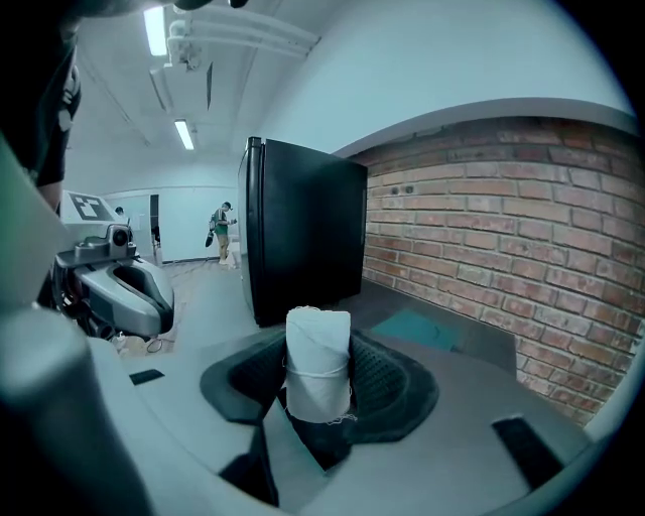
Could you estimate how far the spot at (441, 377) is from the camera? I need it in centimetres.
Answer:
It's roughly 16.6 centimetres from the lens.
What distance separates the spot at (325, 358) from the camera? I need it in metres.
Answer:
0.083 metres.
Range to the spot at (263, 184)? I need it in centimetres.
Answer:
The spot at (263, 184) sits about 32.2 centimetres away.
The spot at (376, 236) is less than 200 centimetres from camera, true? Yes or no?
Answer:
yes
